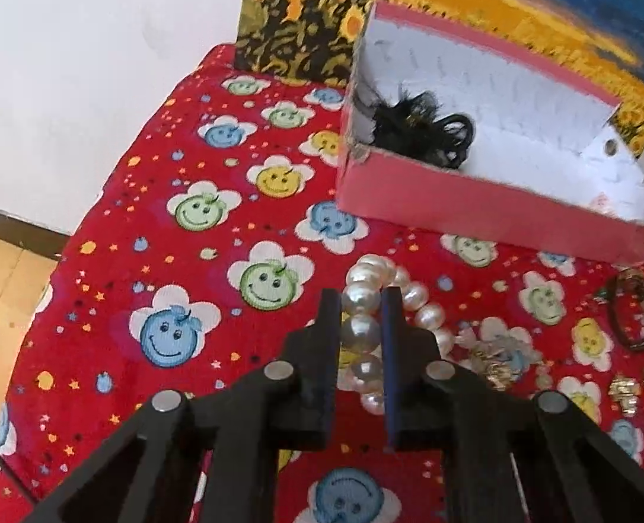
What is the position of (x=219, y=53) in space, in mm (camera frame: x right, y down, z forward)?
(-109, -205, 314)

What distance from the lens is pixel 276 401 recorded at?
0.074 m

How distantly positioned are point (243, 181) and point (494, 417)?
0.186 meters

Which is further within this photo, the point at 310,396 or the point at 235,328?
the point at 235,328

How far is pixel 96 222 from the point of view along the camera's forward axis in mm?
172

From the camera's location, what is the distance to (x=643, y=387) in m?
0.160

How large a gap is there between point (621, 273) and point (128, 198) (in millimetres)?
329

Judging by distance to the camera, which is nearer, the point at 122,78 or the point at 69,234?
the point at 122,78

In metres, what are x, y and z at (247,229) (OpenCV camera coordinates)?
(-0.039, -0.016, 0.189)

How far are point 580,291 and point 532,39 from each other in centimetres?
23.2

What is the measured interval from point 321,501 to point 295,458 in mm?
21

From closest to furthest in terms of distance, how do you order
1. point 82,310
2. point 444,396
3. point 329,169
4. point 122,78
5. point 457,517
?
1. point 457,517
2. point 444,396
3. point 82,310
4. point 329,169
5. point 122,78

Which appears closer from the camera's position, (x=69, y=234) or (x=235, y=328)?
(x=235, y=328)

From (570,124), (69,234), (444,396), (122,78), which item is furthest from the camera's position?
(69,234)

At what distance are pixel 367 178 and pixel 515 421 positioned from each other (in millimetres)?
144

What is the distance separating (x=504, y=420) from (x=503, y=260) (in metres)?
0.166

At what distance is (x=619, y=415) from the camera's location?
14.8 cm

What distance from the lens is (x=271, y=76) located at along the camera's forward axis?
298 mm

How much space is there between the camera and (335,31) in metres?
0.267

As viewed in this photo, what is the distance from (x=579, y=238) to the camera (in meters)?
0.200

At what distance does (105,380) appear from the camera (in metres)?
0.129

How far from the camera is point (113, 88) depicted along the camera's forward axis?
1.215 feet

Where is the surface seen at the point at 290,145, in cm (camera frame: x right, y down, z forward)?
(-2.2, -7.7, 23.7)
